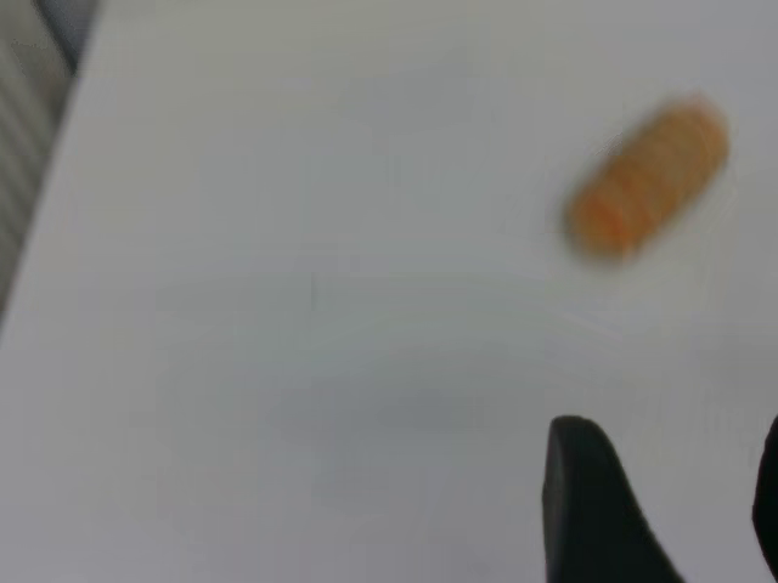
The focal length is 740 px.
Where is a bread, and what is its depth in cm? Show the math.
Pixel: (649, 177)
Endpoints: (618, 148), (680, 213)
Apparent size = √((680 - 618)² + (213 - 148)²) = 90 px
Actual size ≈ 6.3 cm
Depth = focal length · actual size / apparent size = 740 · 6.3 / 90 = 51.8 cm
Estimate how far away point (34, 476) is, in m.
0.461
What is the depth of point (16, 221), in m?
0.898
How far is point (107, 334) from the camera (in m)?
0.510
